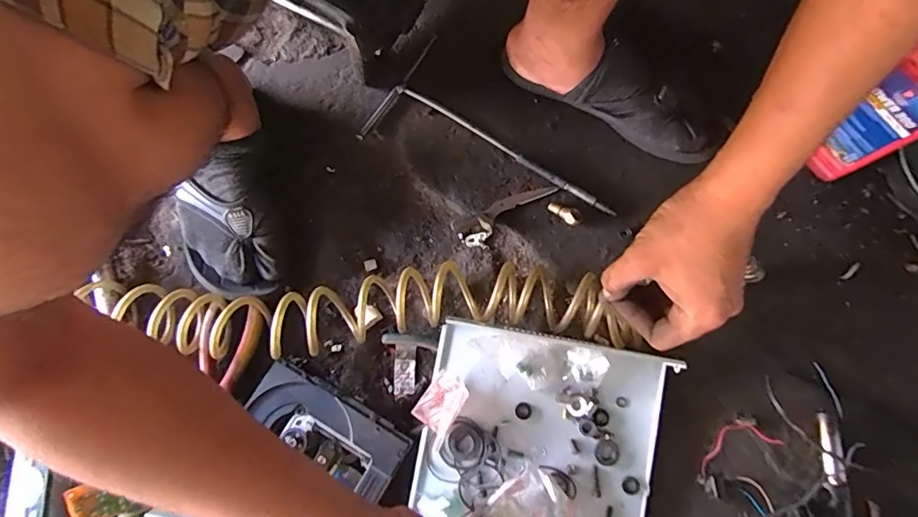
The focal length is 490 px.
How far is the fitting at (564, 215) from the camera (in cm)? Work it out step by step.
Endpoints: (547, 209), (582, 219)
Actual span ≈ 4.3 cm
Apparent span = √((582 - 547)² + (219 - 209)²) = 36 px
Depth = focal length · actual span / apparent span = 490 · 4.3 / 36 = 58.5 cm
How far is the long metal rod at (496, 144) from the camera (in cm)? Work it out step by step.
Endpoints: (400, 87), (616, 214)
Actual span ≈ 30.9 cm
Apparent span = √((616 - 400)² + (214 - 87)²) = 251 px
Depth = focal length · actual span / apparent span = 490 · 30.9 / 251 = 60.3 cm
